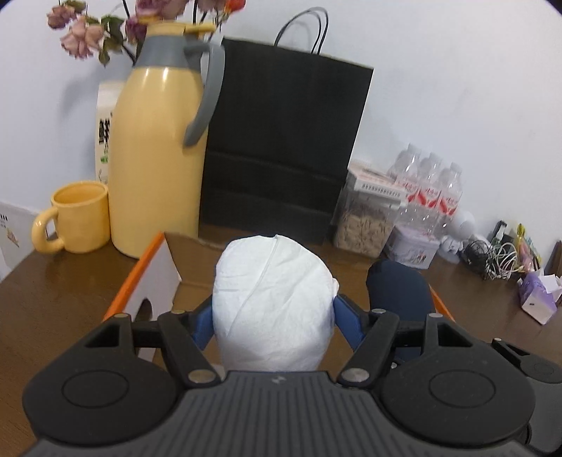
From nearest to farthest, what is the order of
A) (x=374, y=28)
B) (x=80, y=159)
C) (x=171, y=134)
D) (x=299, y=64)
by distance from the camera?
(x=171, y=134) → (x=299, y=64) → (x=374, y=28) → (x=80, y=159)

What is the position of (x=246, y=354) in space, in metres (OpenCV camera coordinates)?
(-0.016, 0.057, 0.115)

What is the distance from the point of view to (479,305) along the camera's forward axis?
1.330 ft

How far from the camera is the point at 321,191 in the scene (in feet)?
1.437

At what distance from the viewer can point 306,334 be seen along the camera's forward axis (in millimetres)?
122

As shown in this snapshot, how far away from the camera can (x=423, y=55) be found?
0.405m

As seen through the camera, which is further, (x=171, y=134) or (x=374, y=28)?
(x=374, y=28)

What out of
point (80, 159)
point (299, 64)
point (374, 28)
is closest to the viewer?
point (299, 64)

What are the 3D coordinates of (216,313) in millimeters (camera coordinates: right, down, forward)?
(-31, 39, 122)

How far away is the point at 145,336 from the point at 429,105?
2.047ft

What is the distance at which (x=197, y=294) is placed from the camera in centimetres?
29.5

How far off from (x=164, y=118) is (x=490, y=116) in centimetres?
71.2

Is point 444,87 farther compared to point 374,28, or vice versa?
point 444,87

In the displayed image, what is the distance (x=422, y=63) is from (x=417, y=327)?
1.897 ft

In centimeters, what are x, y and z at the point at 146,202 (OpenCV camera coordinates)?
(-16.4, -4.0, 29.4)

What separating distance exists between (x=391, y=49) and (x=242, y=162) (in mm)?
396

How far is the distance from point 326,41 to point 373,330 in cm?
53.0

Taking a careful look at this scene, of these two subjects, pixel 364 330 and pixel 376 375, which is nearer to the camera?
pixel 376 375

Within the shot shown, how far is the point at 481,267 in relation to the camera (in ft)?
1.752

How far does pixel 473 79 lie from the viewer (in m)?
0.413

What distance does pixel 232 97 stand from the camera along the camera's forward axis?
376 mm

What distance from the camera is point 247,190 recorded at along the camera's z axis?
1.446ft

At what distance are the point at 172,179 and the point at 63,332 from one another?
0.721 ft
